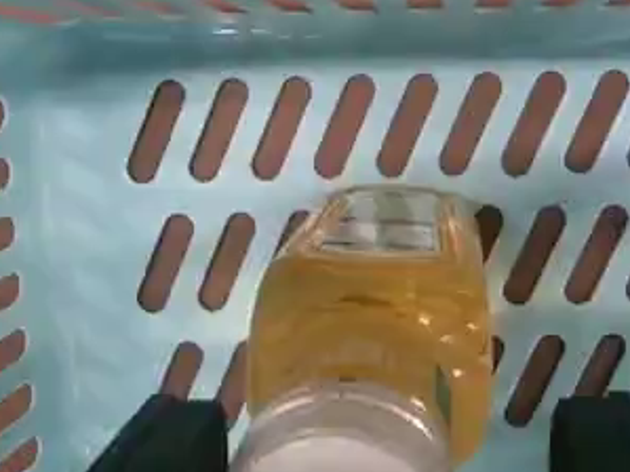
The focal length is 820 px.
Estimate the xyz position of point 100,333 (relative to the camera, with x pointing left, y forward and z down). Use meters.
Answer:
(0.076, 0.315, 0.034)

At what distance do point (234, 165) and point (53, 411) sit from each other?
0.111 metres

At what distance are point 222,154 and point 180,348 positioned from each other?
74 millimetres

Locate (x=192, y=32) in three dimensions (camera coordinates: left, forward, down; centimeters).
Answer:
(4.1, 28.0, -6.9)

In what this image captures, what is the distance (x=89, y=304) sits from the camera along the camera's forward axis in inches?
12.29

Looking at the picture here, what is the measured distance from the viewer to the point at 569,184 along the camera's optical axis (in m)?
0.276

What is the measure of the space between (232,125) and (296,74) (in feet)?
0.094

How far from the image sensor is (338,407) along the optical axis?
145 millimetres

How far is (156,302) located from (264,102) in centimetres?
8.3

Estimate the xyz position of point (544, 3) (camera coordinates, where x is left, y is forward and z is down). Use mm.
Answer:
(-68, 230, -69)

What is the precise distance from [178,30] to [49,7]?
0.053 m

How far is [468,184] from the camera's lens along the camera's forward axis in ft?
0.923

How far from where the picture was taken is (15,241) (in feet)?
0.959

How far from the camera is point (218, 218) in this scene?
0.298 m

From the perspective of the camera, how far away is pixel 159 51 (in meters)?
0.287

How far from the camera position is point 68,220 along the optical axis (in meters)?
0.305

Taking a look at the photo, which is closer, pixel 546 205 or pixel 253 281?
pixel 546 205

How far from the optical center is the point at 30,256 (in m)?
0.301

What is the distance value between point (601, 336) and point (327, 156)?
11.8 centimetres
